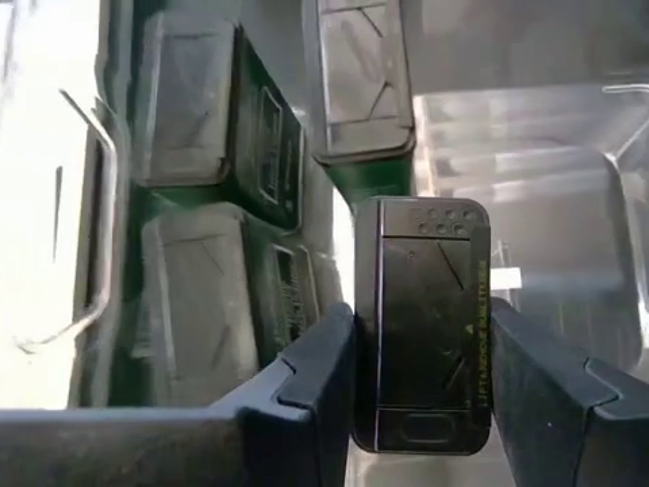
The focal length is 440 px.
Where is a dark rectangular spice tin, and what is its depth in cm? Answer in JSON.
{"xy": [422, 318], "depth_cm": 9.4}
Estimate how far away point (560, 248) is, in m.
0.197
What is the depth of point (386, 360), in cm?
9.4
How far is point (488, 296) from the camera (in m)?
0.095
